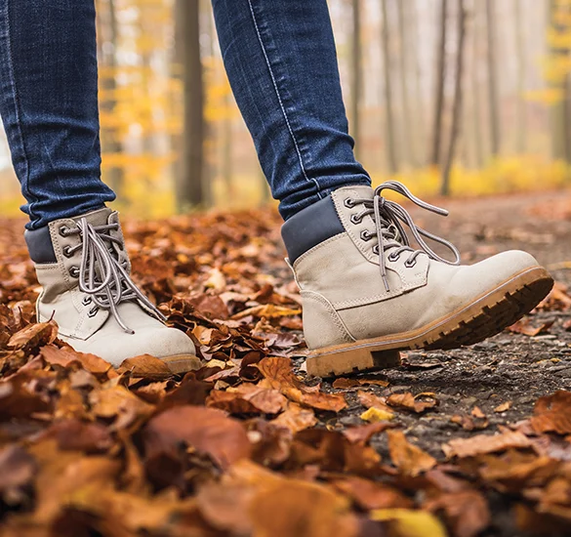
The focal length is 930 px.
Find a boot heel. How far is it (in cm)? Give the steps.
Pixel: (351, 361)
Endpoints: (306, 366), (399, 356)
Apparent span = √((399 - 306)² + (366 - 356)²) = 94 px
Physical span ≈ 10.2 cm
Distance = focal length × physical span / apparent span = 930 × 10.2 / 94 = 100.9 cm
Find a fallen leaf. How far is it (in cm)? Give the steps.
Pixel: (198, 433)
Endpoints: (146, 424), (249, 442)
Apparent span = √((249 - 146)² + (442 - 424)²) = 105 px
Physical span ≈ 8.5 cm
Distance = focal length × physical span / apparent span = 930 × 8.5 / 105 = 75.3 cm
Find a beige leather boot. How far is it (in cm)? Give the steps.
Pixel: (395, 283)
Endpoints: (292, 268), (536, 305)
Apparent span = √((536 - 292)² + (305 - 268)²) = 247 px
Physical span ≈ 26.9 cm
Distance = focal length × physical span / apparent span = 930 × 26.9 / 247 = 101.3 cm
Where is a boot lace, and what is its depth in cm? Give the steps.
Pixel: (104, 271)
Endpoints: (77, 222), (134, 333)
Apparent span = √((134 - 77)² + (333 - 222)²) = 125 px
Physical span ≈ 13.9 cm
Distance = focal length × physical span / apparent span = 930 × 13.9 / 125 = 103.4 cm
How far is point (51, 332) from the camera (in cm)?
99.7
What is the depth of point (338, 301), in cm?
102.8
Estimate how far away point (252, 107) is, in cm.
103.7
